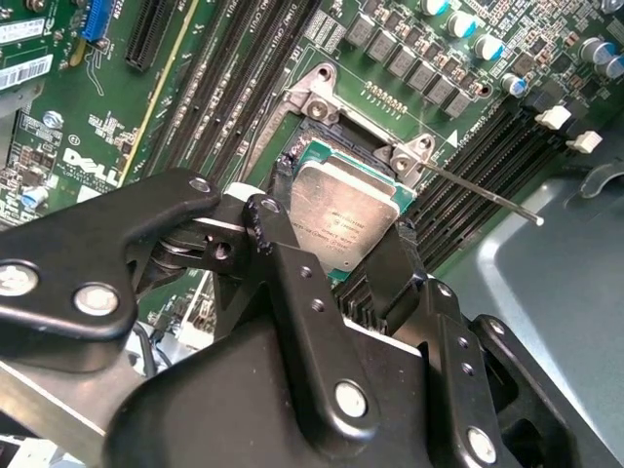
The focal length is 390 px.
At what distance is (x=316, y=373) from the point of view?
6.4 centimetres

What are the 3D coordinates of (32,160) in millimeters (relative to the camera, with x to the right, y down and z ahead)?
(-133, -34, 183)

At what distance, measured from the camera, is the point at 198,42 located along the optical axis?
153 mm

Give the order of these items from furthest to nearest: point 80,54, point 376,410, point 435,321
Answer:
point 80,54 > point 435,321 > point 376,410

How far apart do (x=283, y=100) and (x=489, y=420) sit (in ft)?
0.456

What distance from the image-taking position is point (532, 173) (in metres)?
0.182

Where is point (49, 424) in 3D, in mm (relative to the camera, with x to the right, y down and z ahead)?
(-40, 29, 58)

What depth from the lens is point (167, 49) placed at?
15.6 centimetres

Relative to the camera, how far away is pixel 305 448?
6.0cm

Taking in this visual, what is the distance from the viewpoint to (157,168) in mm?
183

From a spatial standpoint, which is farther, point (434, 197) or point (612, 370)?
point (434, 197)

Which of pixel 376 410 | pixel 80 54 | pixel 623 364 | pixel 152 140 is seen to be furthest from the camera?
pixel 152 140

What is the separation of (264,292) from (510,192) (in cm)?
15.1

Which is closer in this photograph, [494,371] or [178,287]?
[494,371]

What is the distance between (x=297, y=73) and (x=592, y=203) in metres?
0.140

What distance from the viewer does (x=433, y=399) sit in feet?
0.262

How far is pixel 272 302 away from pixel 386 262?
0.067 meters

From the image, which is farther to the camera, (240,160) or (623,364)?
(240,160)

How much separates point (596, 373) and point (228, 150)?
171 millimetres

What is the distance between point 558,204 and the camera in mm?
184

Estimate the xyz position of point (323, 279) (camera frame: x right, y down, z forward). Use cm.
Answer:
(0.3, 1.1, 8.8)

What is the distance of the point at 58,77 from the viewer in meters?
0.163

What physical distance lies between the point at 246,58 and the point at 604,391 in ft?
0.593
